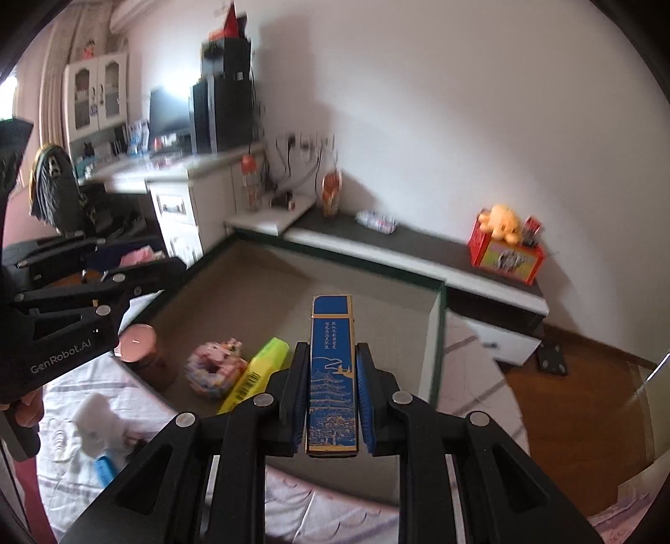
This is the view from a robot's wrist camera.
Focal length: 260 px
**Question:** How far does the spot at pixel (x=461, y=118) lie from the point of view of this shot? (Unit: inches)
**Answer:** About 31.9 in from the camera.

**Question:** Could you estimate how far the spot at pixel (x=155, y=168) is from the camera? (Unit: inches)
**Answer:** Roughly 34.4 in from the viewpoint.

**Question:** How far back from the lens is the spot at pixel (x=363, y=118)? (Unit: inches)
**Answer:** The camera is 37.9 in from the spot at pixel (x=363, y=118).

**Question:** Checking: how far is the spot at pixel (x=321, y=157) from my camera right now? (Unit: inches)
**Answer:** 44.6 in, roughly.

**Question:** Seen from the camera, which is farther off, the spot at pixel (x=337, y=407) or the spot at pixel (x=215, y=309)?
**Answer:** The spot at pixel (x=215, y=309), by depth.

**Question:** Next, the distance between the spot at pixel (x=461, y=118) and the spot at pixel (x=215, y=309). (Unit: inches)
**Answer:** About 44.7 in apart.

